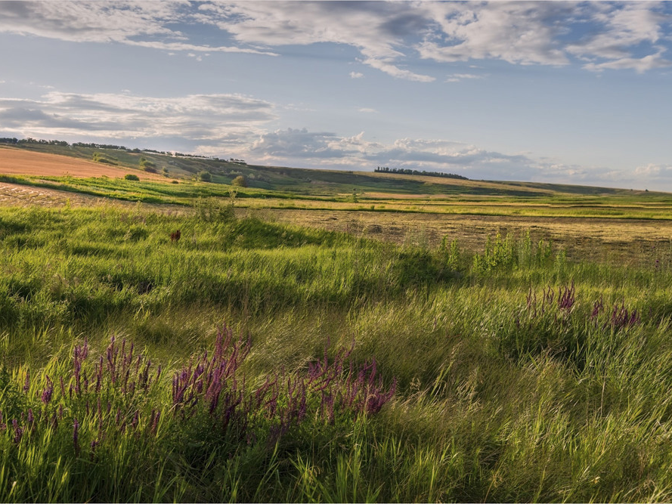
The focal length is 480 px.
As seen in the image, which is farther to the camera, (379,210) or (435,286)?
(379,210)

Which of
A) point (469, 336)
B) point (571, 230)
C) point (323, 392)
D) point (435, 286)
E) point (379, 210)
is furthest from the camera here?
point (379, 210)

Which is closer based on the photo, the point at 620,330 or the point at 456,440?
the point at 456,440

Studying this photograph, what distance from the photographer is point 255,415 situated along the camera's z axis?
2575 mm

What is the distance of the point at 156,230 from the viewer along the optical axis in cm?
1012

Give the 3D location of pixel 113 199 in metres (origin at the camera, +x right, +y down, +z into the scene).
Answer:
(-8.93, -2.09, 19.22)

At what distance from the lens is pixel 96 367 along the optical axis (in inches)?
115

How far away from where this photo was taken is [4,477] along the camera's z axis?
2046mm

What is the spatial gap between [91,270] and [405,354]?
13.8 ft

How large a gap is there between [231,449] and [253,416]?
0.20 m

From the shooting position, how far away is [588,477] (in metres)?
2.43

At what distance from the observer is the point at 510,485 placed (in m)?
2.39

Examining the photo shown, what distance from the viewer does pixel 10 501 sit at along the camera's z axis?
196 cm

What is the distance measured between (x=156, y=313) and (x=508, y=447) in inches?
146

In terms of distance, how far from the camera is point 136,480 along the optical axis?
2.21m

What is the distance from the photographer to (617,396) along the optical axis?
3.60 meters

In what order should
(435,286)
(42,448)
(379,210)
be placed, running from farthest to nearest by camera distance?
(379,210) > (435,286) > (42,448)

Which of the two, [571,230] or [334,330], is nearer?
[334,330]

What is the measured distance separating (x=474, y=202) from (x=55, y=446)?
74819mm

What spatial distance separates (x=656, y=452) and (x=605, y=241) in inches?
819

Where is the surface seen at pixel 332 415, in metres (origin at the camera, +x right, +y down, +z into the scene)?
(-0.02, 0.87, 2.59)

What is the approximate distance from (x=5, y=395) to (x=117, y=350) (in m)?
0.74

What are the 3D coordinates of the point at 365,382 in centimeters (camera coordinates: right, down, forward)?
(21, 94, 350)
